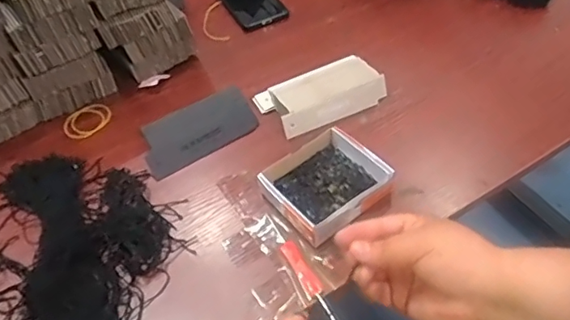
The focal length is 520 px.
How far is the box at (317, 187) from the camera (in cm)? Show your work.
Edge pixels: (283, 216), (370, 150)
True span ≈ 12.0 cm
Span in pixels = √((370 − 283)² + (216 − 150)²) = 109 px
Distance = focal length × true span / span in pixels = 520 × 12.0 / 109 = 57.2 cm
